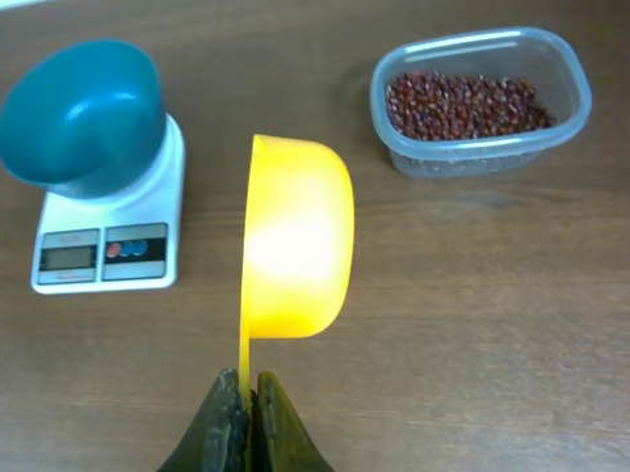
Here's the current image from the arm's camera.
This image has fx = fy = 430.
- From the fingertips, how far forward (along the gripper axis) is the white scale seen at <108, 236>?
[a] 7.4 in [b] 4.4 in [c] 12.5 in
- [c] 12.5 in
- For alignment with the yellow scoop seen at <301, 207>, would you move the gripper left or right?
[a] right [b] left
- [a] right
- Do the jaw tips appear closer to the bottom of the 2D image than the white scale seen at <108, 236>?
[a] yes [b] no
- [a] yes
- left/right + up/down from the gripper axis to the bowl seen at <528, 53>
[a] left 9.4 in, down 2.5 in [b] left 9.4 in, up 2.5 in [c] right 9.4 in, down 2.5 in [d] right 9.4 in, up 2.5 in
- [d] right 9.4 in, up 2.5 in
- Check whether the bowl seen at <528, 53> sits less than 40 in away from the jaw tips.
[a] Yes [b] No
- [a] Yes
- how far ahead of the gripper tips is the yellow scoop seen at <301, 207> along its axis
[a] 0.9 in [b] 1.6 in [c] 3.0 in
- [a] 0.9 in
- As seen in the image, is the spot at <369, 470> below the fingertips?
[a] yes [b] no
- [a] yes
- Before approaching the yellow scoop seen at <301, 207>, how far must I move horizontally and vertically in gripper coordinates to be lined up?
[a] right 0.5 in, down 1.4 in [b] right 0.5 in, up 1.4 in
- [b] right 0.5 in, up 1.4 in
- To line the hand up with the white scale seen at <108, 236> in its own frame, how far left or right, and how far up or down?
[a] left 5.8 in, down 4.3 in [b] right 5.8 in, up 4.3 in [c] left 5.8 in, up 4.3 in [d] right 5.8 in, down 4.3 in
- [a] left 5.8 in, down 4.3 in
